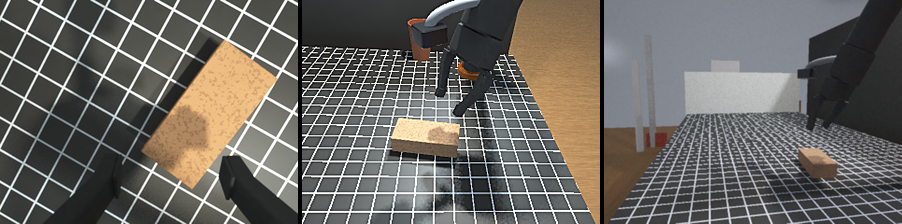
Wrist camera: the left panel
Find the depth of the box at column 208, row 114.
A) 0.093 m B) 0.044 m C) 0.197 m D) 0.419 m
C) 0.197 m
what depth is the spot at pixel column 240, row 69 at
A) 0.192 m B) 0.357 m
A) 0.192 m
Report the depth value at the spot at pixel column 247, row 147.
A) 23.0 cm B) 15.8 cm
A) 23.0 cm
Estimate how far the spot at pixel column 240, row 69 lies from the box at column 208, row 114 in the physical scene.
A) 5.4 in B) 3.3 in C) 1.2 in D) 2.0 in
D) 2.0 in
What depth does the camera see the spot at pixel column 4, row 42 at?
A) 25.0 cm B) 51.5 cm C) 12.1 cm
A) 25.0 cm
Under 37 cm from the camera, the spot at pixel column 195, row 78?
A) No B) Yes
B) Yes
